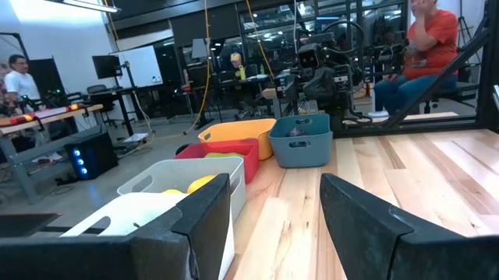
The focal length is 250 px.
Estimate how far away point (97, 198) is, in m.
2.665
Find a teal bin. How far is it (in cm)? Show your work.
Location: (300, 151)
Edge pixels: (271, 143), (332, 139)
Size in the image = √((332 - 271)² + (143 - 139)²) = 61 px
Physical size ≈ 13.2 cm
Depth = focal length · physical size / size in the image = 250 · 13.2 / 61 = 54.1 cm
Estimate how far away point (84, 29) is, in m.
4.280
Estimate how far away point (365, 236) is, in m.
0.071
